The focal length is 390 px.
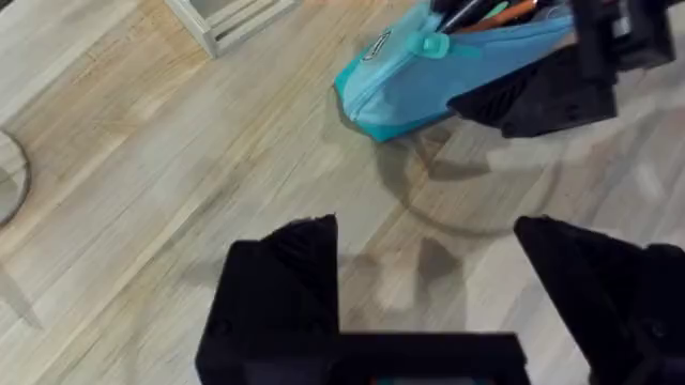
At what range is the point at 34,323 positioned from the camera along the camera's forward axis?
0.314m

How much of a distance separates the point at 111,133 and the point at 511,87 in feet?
1.084

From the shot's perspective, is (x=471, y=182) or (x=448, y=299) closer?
(x=448, y=299)

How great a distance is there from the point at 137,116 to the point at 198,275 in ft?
0.516

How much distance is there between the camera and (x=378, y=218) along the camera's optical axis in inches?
14.03

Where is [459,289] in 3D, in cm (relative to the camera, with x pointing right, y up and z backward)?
(10.8, -8.3, -34.9)

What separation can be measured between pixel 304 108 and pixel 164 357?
0.813 ft

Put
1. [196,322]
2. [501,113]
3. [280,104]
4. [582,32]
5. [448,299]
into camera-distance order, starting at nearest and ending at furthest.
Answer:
1. [582,32]
2. [501,113]
3. [196,322]
4. [448,299]
5. [280,104]

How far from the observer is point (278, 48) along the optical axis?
0.384m

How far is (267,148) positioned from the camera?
36.2 centimetres

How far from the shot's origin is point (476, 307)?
1.140ft

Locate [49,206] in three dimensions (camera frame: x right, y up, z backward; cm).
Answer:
(-24.8, -0.9, -33.4)

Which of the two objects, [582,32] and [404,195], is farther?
[404,195]

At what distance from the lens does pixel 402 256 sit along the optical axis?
35.1 cm

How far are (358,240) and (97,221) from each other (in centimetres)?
22.5

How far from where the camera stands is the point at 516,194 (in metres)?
0.373

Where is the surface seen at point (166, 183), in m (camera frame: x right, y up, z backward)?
(-0.154, 0.011, -0.347)

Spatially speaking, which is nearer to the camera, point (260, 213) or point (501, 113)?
point (501, 113)

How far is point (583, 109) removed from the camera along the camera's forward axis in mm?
205

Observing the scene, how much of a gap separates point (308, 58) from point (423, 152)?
0.478ft

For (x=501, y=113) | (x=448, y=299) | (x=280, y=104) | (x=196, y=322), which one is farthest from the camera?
(x=280, y=104)

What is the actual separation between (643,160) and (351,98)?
0.307 m

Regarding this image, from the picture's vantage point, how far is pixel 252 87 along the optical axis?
1.223ft
